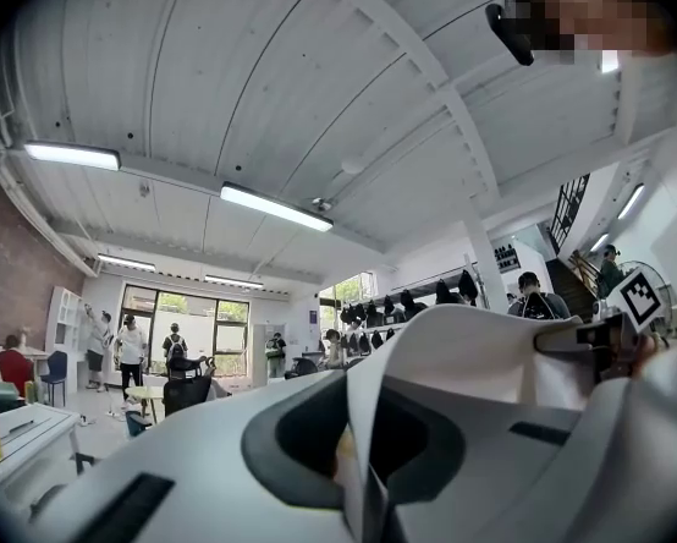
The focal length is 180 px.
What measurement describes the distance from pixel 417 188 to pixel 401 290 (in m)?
1.243

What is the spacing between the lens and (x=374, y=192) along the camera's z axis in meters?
2.071

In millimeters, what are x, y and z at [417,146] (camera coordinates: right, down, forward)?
(738, -1197, 1488)

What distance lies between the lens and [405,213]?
2.442 m

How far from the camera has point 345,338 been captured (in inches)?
105.76

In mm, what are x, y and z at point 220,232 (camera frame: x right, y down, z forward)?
(-1785, -599, 2508)

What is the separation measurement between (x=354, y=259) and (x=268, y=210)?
2.274m

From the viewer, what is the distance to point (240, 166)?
1578mm

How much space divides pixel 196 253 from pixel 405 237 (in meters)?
3.666

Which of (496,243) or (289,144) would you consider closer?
(289,144)

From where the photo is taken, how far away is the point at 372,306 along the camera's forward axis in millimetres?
2451

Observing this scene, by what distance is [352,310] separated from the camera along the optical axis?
8.864 ft

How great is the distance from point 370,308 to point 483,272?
1.496m

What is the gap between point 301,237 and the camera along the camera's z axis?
9.378 feet

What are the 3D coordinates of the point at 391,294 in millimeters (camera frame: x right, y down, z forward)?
(669, 282, 2247)

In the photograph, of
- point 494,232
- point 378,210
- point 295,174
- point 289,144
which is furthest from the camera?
point 494,232

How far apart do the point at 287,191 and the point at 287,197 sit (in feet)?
0.307

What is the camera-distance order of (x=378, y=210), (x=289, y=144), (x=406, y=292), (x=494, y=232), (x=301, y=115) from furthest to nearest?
(x=494, y=232) > (x=378, y=210) > (x=406, y=292) > (x=289, y=144) > (x=301, y=115)

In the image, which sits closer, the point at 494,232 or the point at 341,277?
the point at 341,277

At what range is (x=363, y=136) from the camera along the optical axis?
1.422 m

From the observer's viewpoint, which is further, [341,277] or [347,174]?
[341,277]

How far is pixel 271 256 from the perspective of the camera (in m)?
3.308

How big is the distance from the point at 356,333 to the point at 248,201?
2.133m
